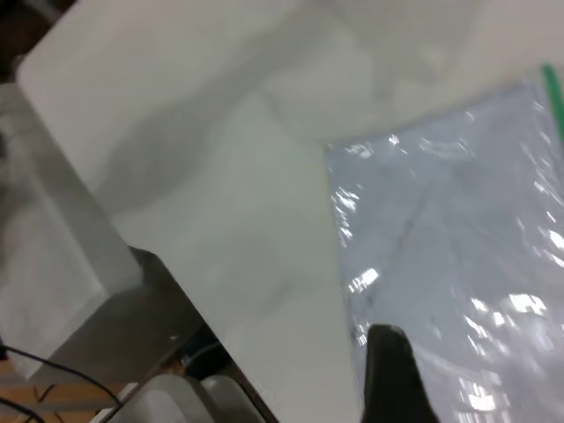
[request] Depth to the bag at x=458, y=247, please. I need it in inches.
[reply] The depth at the bag at x=458, y=247 is 19.7 inches.
[request] distance between the surface at x=210, y=122 and the bag at x=458, y=247 in inches?
[reply] Straight-line distance, the surface at x=210, y=122 to the bag at x=458, y=247: 13.1 inches.
[request] Can you tell if the surface at x=300, y=244 is closer to the camera than the surface at x=122, y=327? True or false?
[reply] true
[request] Of the surface at x=138, y=117 and the surface at x=448, y=226, which has the smaller depth?
[reply] Of the surface at x=138, y=117 and the surface at x=448, y=226, the lower depth value goes to the surface at x=448, y=226.
[request] What's the z-distance of the surface at x=283, y=25 from the camera in inches?
[reply] Measured from the camera, the surface at x=283, y=25 is 25.5 inches away.
[request] What depth does the camera see the surface at x=30, y=307 at in inches?
[reply] Measured from the camera, the surface at x=30, y=307 is 39.9 inches away.
